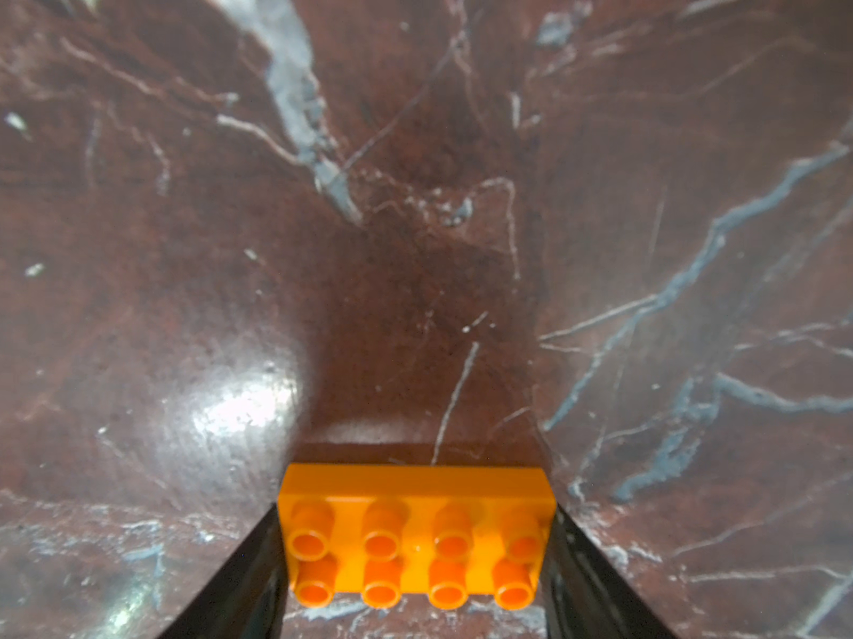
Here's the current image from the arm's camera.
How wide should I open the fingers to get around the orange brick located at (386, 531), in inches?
1.2 inches
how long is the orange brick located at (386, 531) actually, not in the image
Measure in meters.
0.060 meters
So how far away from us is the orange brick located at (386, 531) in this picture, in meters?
0.079 meters
